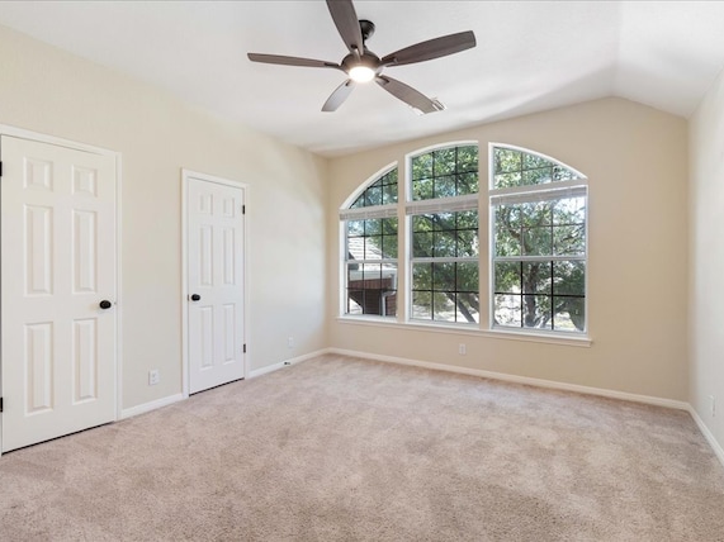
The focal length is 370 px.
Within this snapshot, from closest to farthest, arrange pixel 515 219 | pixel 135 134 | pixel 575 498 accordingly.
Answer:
1. pixel 575 498
2. pixel 135 134
3. pixel 515 219

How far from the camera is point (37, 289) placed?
250cm

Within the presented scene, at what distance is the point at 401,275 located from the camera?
15.2 feet

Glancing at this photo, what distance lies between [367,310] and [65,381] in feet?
10.9

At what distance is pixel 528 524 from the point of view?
1.73m

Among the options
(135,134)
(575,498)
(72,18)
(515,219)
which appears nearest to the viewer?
(575,498)

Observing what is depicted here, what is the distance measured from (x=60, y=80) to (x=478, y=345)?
433cm

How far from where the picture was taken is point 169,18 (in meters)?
2.26

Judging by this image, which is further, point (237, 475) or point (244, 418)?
point (244, 418)

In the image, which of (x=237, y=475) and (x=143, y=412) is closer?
(x=237, y=475)

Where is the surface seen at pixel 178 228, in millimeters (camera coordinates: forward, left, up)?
(3356, 1693, 390)

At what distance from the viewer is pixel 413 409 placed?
10.2ft

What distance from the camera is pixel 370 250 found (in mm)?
5006

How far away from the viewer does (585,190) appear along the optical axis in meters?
3.53

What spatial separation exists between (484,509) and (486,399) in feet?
5.18

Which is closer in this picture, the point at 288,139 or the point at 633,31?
the point at 633,31

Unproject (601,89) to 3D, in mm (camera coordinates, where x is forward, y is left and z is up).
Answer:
(3203, -2070, 1573)

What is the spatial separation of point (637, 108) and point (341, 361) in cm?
398

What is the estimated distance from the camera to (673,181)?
3.15 meters

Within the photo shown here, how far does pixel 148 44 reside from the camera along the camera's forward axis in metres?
2.55

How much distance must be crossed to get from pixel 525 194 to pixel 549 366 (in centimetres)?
176

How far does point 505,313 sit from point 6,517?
4065 mm

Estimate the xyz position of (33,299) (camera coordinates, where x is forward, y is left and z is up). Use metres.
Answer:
(2.48, 2.25, -0.20)
